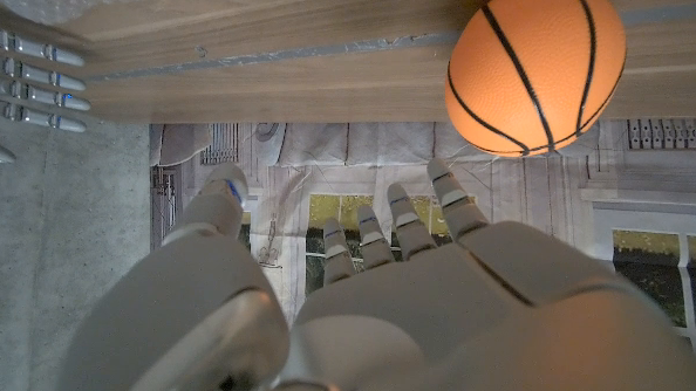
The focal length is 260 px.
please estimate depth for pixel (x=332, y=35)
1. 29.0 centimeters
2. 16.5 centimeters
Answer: 1
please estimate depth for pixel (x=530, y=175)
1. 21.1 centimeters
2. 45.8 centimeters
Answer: 2
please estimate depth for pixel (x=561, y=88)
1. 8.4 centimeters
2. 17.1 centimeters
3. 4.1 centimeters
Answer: 2
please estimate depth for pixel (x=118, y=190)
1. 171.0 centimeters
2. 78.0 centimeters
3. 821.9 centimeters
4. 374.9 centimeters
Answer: 2
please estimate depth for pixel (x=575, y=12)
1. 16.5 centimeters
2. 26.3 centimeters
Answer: 1
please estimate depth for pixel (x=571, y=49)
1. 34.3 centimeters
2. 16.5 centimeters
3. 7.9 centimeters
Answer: 2
